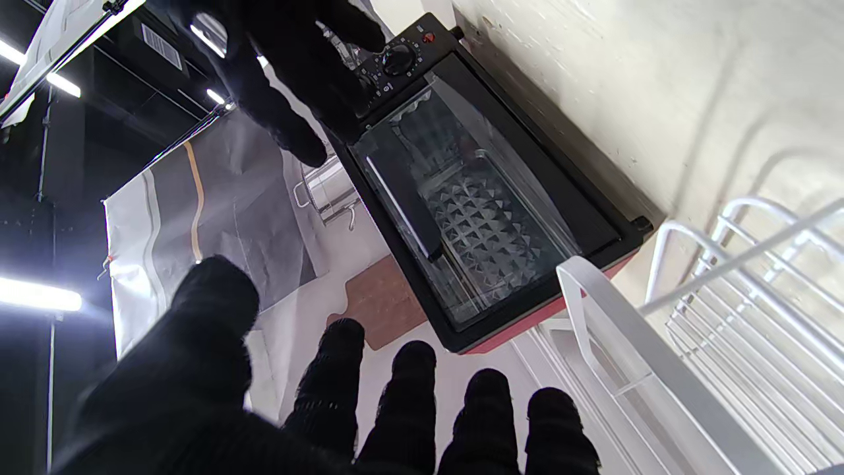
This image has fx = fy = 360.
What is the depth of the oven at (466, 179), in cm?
33.3
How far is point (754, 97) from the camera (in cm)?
15.7
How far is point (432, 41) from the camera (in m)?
0.39
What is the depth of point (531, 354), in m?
0.57
